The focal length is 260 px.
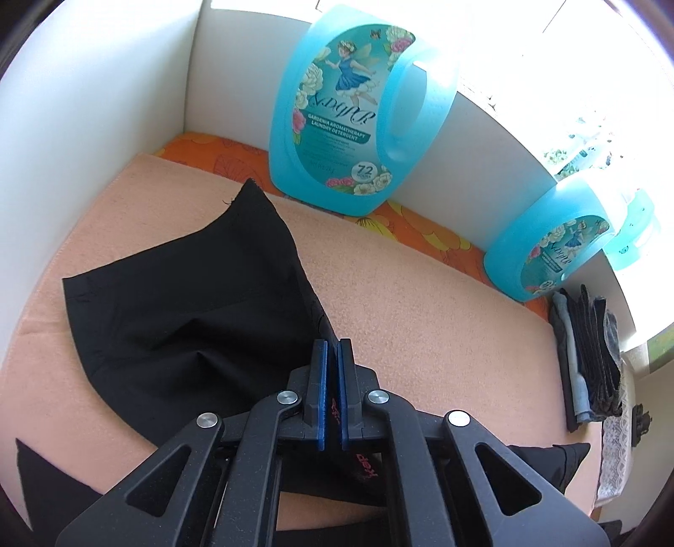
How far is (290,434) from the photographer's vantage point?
6.4 cm

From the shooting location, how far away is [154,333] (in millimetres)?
143

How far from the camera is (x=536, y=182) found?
9.94 inches

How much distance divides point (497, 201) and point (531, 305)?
214 millimetres

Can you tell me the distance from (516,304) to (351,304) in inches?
11.86

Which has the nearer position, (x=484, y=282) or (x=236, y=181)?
(x=236, y=181)

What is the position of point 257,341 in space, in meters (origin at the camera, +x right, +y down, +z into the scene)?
(-0.051, 0.042, 0.164)

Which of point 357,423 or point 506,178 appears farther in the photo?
point 506,178

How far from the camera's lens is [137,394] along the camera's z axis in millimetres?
117

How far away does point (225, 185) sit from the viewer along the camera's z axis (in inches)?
9.79

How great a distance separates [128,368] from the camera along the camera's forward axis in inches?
4.83

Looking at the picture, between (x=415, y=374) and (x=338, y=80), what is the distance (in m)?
0.268

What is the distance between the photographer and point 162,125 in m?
0.234

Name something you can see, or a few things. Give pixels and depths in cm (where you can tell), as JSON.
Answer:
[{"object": "black cloth", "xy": [190, 295], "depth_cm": 17.0}, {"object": "white side wall", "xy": [84, 147]}]

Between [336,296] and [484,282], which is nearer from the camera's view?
[336,296]

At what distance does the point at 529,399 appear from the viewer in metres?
0.255

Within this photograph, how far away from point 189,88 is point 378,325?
379 millimetres

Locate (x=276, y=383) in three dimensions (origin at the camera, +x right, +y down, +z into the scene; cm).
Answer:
(-3.7, 6.8, 15.7)
